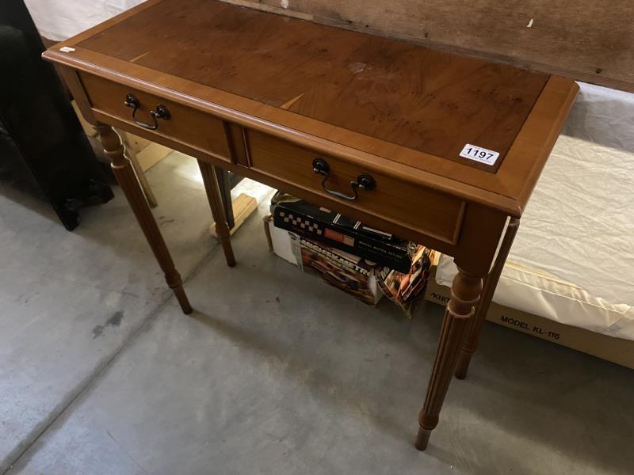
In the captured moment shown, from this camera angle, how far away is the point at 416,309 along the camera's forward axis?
4.97ft

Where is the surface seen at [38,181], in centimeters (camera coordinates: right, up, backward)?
(-97, 19, -167)

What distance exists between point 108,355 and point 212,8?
1.02 metres

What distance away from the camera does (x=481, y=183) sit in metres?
0.67

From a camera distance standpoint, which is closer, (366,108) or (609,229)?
(366,108)

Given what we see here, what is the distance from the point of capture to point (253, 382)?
1.37 m

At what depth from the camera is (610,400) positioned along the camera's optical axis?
1.29 metres

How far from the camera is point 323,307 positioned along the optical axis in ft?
5.03

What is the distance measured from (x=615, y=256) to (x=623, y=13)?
24.5 inches

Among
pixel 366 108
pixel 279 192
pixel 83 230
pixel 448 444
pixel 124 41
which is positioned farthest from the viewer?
pixel 83 230

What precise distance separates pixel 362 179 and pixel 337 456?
799 mm

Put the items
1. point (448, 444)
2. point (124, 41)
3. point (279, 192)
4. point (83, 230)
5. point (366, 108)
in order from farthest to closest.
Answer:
1. point (83, 230)
2. point (279, 192)
3. point (448, 444)
4. point (124, 41)
5. point (366, 108)

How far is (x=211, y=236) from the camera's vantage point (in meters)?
1.76

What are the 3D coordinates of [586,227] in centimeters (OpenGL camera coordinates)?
(72, 3, -128)

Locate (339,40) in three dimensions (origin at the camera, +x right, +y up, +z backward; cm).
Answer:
(5, 41, -100)

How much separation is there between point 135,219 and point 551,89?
1524 millimetres

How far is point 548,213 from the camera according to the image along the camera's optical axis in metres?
1.32

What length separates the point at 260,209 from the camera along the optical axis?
185 cm

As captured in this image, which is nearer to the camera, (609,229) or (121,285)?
(609,229)

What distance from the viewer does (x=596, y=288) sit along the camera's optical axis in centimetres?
116

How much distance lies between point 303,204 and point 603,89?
81 cm

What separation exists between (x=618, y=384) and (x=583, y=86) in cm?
85
